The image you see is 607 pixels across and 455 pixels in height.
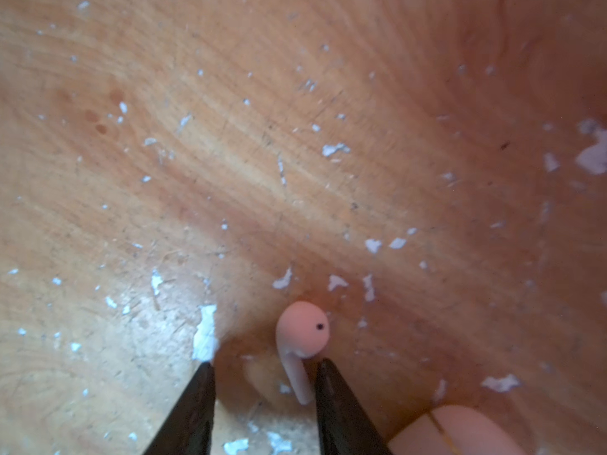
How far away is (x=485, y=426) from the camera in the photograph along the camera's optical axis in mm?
93

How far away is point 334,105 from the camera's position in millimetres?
94

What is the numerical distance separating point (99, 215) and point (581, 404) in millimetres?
176

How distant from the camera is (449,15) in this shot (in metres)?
0.095

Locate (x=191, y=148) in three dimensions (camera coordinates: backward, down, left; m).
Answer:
(-0.091, -0.025, 0.039)

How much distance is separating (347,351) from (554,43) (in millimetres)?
115

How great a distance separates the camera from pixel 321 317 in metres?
0.096

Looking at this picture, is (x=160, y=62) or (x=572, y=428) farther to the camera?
(x=572, y=428)

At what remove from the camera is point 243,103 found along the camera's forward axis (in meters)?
0.091

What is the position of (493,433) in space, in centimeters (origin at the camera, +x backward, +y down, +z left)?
(-9.2, 5.6, -5.4)

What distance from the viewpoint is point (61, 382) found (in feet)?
0.307

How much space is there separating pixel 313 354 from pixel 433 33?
10.6 cm

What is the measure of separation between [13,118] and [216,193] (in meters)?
0.076

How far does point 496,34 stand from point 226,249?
110mm

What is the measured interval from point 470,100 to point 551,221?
4.6 cm

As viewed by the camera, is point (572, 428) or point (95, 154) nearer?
point (95, 154)

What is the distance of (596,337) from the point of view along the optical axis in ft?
0.357

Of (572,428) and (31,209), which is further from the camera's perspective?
(572,428)

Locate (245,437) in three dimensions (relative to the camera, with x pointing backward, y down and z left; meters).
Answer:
(-0.101, 0.070, 0.022)

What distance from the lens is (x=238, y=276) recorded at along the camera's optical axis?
0.314 ft

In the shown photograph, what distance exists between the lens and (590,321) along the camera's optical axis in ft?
0.355
